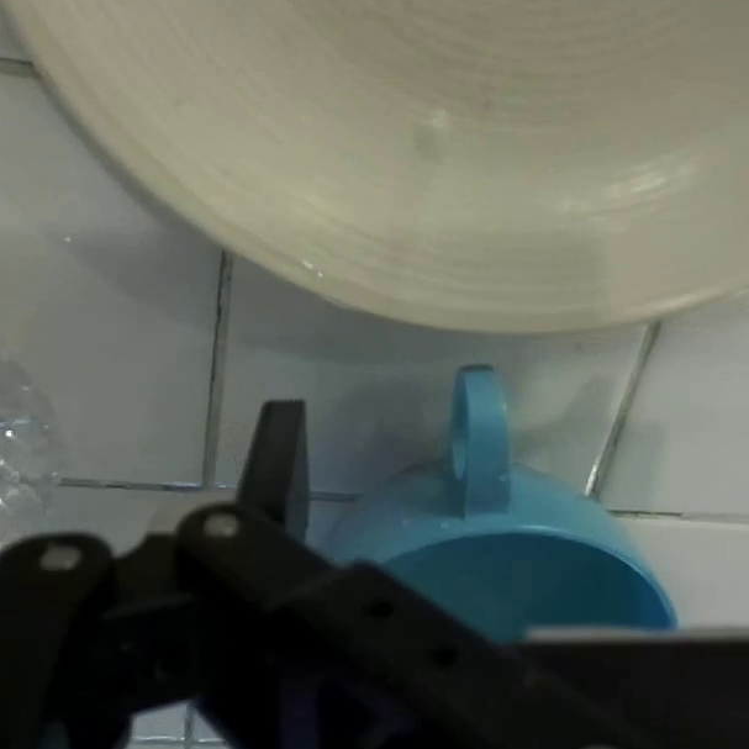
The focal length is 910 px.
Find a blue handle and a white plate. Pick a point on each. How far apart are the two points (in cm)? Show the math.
Blue handle: at (480, 428), depth ≈ 19.6 cm
White plate: at (529, 99), depth ≈ 19.4 cm
Gap across the image ≈ 7.2 cm
Depth gap = 19.6 - 19.4 = 0.2 cm
Total distance = √(gap across the image² + depth gap²) = √(7.2² + 0.2²) = 7.2 cm
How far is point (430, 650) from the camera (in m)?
0.086
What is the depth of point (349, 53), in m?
0.186
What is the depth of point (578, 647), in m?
0.095
